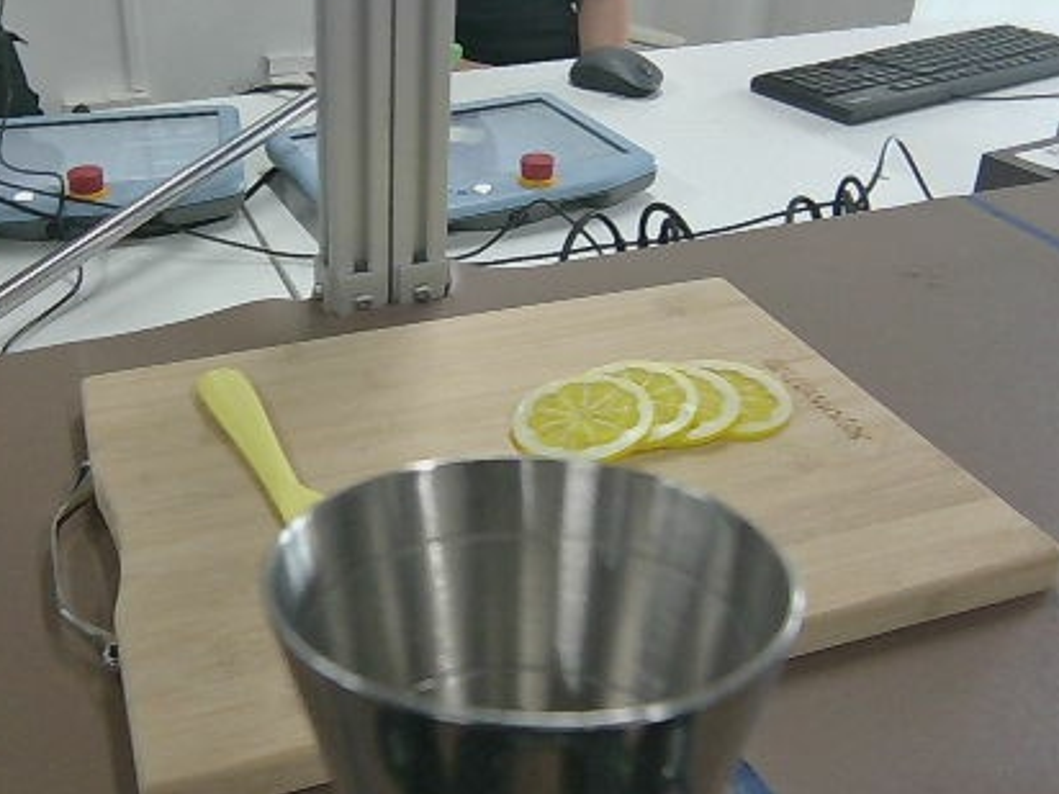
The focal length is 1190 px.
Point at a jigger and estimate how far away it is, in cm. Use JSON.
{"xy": [535, 651], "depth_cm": 14.5}
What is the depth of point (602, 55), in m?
1.306
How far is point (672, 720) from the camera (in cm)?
9.9
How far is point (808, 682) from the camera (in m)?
0.395
